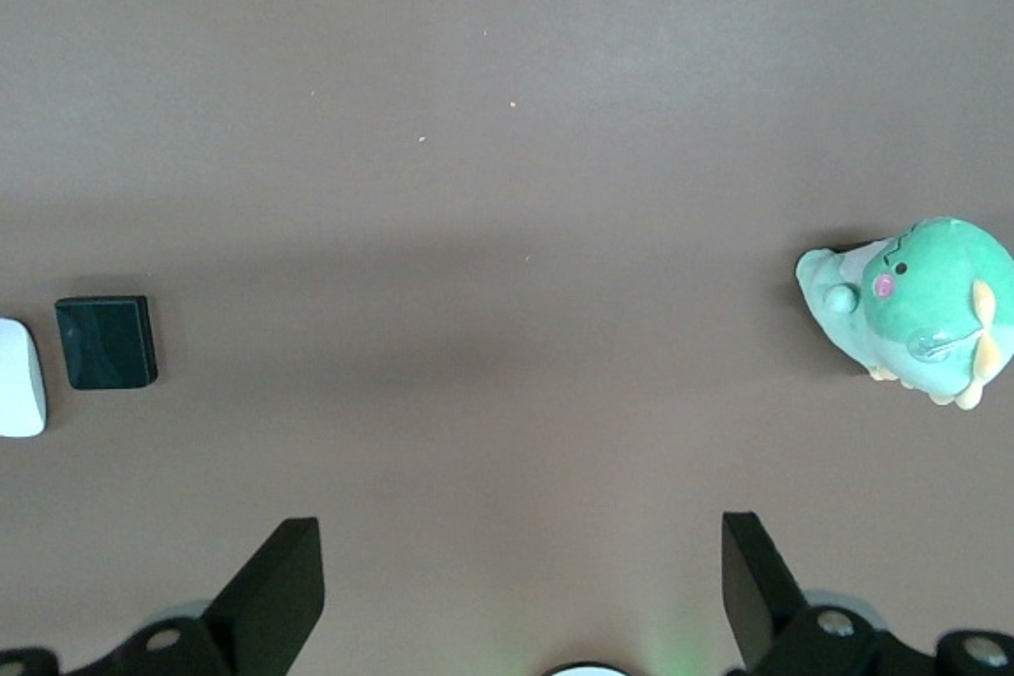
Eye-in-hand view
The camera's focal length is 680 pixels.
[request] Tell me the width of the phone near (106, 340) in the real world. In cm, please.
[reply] 7.9 cm
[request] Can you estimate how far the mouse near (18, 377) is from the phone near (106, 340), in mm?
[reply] 91 mm
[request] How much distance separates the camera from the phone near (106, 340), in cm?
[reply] 60.1 cm
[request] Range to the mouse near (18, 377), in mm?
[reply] 608 mm
